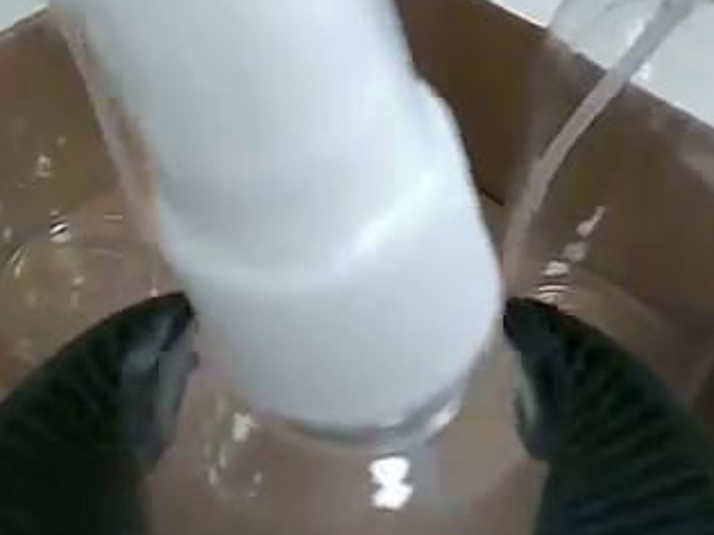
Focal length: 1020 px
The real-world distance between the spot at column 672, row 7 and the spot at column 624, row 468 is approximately 2.7 in.
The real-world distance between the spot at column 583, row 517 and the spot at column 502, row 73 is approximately 5.5 in.
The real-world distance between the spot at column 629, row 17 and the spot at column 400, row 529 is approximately 3.1 in.
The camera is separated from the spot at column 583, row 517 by 3.6 in.
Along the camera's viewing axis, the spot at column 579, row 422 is 4.0 in out.
